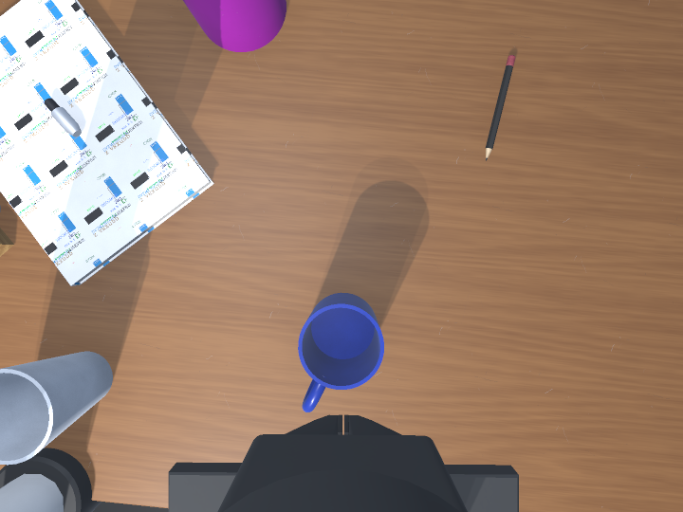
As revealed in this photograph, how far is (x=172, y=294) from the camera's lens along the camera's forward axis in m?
0.416

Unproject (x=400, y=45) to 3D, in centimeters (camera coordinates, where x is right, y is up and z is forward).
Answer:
(5.7, 20.1, 40.7)

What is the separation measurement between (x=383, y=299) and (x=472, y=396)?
0.127 meters

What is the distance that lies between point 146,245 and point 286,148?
16.5 centimetres

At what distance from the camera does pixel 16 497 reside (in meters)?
0.366

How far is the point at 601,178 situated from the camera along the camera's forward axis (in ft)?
1.331

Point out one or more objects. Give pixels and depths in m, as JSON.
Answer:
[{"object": "pencil", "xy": [499, 104], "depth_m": 0.400}, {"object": "plug", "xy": [63, 118], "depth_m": 0.388}, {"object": "cup", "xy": [62, 393], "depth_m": 0.334}, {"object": "book", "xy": [96, 168], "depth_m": 0.401}, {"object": "mug", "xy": [340, 345], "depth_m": 0.409}]

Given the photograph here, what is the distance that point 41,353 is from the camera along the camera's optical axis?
41.9 cm

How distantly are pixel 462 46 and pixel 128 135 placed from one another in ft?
1.069

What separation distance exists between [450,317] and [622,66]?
11.31 inches

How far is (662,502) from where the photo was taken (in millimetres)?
410

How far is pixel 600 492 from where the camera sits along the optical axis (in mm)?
411

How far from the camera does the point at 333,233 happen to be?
1.351 ft

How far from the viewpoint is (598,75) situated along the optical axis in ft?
1.326

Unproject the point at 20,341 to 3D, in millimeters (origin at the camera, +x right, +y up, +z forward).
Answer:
(-315, -84, 420)
